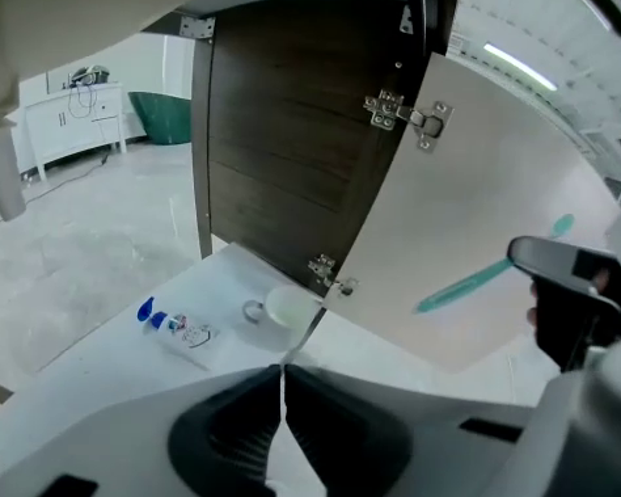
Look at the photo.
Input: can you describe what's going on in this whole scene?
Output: a gripper with black fingers is facing a cabinet with a dark wood panel and a pale door swung open on metal hinges. a white mug and a clear bottle with a blue cap are on a white surface, and a long teal object is in front of the door near another black device on the right. in the background there's a shiny pale floor, a white cabinet and a green tub.
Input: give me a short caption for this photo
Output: gripper view beside an open cabinet
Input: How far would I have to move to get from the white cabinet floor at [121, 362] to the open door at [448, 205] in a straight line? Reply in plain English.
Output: I get 0.536 metres.
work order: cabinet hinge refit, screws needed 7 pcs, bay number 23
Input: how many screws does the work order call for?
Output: 7 pcs
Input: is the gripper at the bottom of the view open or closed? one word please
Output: closed
